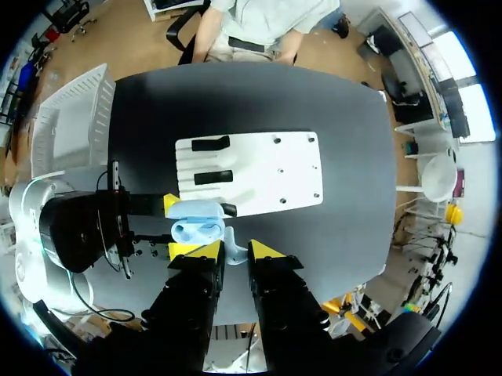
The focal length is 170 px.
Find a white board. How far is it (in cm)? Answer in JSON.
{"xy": [278, 175], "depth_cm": 32.4}
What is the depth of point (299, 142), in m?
0.328
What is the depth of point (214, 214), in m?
0.131
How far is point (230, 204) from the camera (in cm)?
28.7
